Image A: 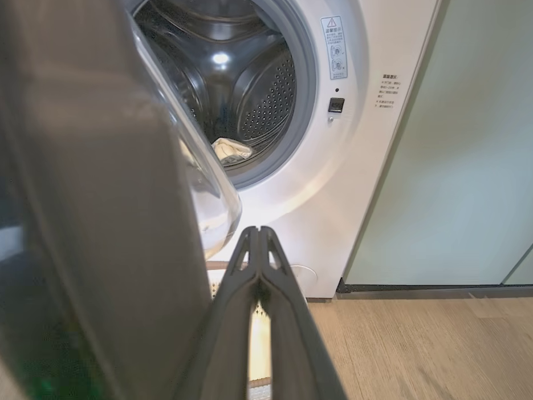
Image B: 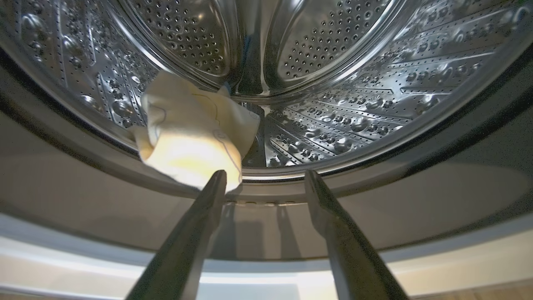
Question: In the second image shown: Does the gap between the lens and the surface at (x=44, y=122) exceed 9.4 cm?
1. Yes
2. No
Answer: 1. Yes

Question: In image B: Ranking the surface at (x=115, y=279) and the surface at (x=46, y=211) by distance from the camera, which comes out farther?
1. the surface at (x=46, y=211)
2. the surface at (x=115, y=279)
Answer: 2. the surface at (x=115, y=279)

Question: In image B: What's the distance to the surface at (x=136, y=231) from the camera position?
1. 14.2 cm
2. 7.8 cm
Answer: 1. 14.2 cm

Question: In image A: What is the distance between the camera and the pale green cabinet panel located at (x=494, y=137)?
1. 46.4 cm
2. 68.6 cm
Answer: 1. 46.4 cm

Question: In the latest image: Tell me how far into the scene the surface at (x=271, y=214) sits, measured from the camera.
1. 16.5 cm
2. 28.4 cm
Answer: 1. 16.5 cm

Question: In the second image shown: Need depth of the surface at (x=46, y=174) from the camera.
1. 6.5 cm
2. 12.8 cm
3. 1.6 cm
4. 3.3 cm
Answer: 2. 12.8 cm

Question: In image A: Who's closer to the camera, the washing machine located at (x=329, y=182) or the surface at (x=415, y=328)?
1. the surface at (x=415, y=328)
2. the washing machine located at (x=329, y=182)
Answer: 2. the washing machine located at (x=329, y=182)

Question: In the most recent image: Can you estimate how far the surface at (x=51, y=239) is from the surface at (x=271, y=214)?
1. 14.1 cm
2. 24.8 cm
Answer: 1. 14.1 cm

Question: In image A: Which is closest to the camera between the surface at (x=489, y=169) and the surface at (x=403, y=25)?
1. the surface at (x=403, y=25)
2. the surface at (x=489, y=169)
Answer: 1. the surface at (x=403, y=25)

